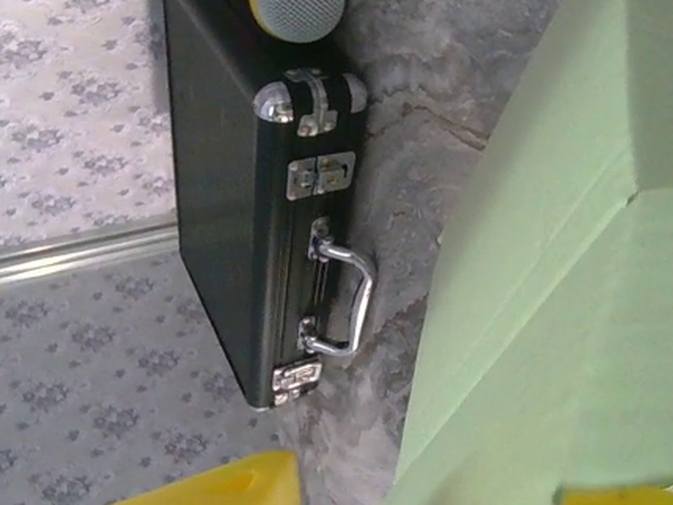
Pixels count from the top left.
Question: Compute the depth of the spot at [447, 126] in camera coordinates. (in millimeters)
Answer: 289

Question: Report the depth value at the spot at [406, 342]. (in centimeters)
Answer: 37.9

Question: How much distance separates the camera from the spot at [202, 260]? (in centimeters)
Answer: 53.5

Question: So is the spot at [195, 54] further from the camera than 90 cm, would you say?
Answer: No

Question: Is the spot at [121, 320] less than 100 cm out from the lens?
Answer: Yes

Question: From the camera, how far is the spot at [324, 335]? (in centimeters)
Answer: 47.8

